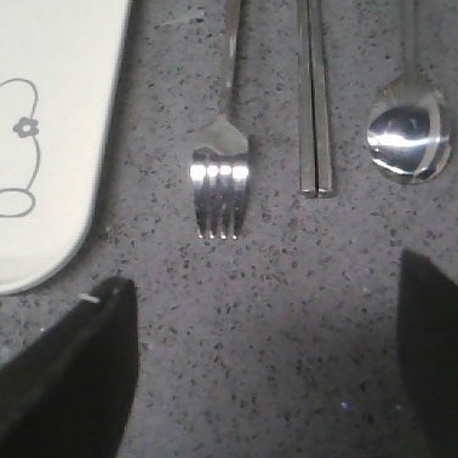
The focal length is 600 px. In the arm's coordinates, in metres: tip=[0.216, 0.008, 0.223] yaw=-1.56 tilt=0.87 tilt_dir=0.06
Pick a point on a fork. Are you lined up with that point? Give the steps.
Fork: at (221, 146)
Spot straight below the gripper: (297, 398)
Gap right in the picture ≈ -0.029 m
Gap up in the picture ≈ 0.105 m
Picture right, in the arm's axes = (cos(yaw), sin(yaw)) = (cos(-1.56), sin(-1.56)) = (0.011, -1.000)
Picture up, in the arm's axes = (-sin(yaw), cos(yaw)) = (1.000, 0.011)
Move = gap right × picture right + gap up × picture up = -0.029 × (0.011, -1.000) + 0.105 × (1.000, 0.011) = (0.105, 0.030) m
New position = tip + move = (0.216, 0.008) + (0.105, 0.030) = (0.321, 0.038) m
Distance to move = √(0.105² + 0.030²) = 0.109 m
Lined up (within 0.02 m)? 0.109 ≥ 0.02, so no
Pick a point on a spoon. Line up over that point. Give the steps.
Spoon: at (410, 127)
Spot straight below the gripper: (297, 398)
Gap right in the picture ≈ 0.056 m
Gap up in the picture ≈ 0.111 m
Picture right, in the arm's axes = (cos(yaw), sin(yaw)) = (cos(-1.56), sin(-1.56)) = (0.011, -1.000)
Picture up, in the arm's axes = (-sin(yaw), cos(yaw)) = (1.000, 0.011)
Move = gap right × picture right + gap up × picture up = 0.056 × (0.011, -1.000) + 0.111 × (1.000, 0.011) = (0.112, -0.055) m
New position = tip + move = (0.216, 0.008) + (0.112, -0.055) = (0.328, -0.047) m
Distance to move = √(0.112² + (-0.055)²) = 0.125 m
Already lined up (within 0.02 m)? 0.125 ≥ 0.02, so no
